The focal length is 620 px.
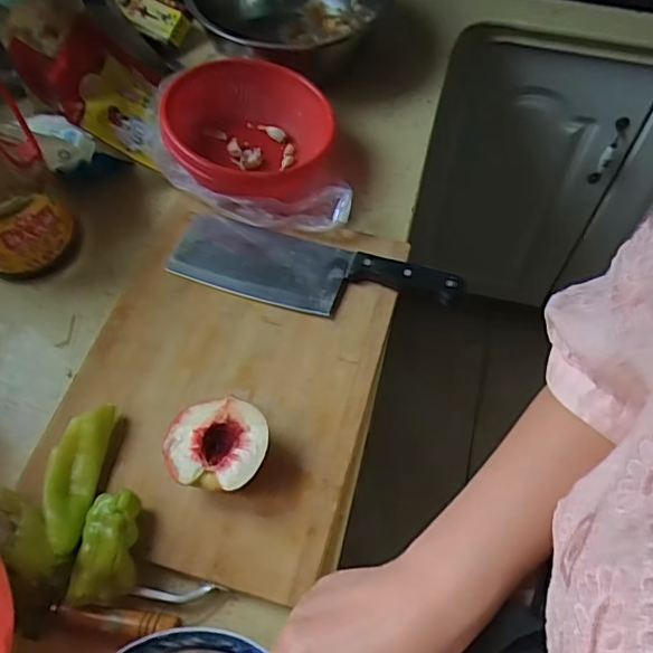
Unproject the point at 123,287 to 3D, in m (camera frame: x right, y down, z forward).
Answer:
(-0.191, -0.036, 0.586)

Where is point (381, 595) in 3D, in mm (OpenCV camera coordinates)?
(29, 141, 326)

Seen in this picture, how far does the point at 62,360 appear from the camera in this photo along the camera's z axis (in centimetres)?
56.1

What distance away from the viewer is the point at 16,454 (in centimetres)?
51.6

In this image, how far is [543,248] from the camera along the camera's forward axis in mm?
1425

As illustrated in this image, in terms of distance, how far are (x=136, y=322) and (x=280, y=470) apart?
18.9cm

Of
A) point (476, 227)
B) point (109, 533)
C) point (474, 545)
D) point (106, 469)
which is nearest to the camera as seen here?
point (474, 545)

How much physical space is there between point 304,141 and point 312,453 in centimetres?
32.5

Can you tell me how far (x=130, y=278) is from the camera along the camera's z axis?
0.591m

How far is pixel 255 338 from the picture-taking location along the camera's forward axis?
558mm

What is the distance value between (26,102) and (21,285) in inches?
8.11

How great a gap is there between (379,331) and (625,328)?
295mm

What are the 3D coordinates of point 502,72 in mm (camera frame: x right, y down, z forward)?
(239, -345, 843)

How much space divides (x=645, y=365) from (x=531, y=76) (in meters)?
0.678

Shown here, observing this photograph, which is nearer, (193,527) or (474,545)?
(474,545)

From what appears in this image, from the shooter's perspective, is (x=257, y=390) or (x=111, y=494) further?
(x=257, y=390)

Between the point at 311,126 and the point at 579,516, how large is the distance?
1.594 feet

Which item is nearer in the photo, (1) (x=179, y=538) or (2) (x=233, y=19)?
(1) (x=179, y=538)

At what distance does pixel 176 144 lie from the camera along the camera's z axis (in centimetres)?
57.3

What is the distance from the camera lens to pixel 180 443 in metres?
0.474

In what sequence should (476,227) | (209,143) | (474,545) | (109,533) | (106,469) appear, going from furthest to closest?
(476,227)
(209,143)
(106,469)
(109,533)
(474,545)

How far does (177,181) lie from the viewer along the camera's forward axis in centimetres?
61.9

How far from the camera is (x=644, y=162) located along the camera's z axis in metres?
1.082
